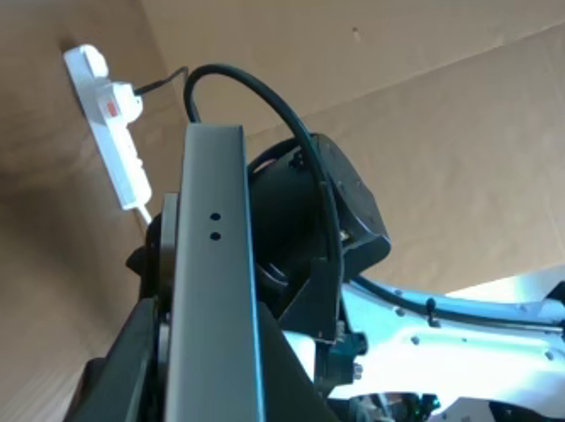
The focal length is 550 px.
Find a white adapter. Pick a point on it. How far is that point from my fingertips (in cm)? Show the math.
Where the fingertips would meet: at (214, 329), depth ≈ 9.5 cm
White adapter: at (111, 105), depth ≈ 66.7 cm
Ahead = object depth - fingertip depth = 66.7 - 9.5 = 57.2 cm
Right of the fingertips ≈ -13.0 cm
Down from the fingertips ≈ -6.9 cm
Distance = sqrt(ahead^2 + right^2 + down^2) = sqrt(57.2^2 + (-13.0)^2 + (-6.9)^2) = 59.1 cm
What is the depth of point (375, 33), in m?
1.003
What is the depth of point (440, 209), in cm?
100.5
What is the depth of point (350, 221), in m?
0.258
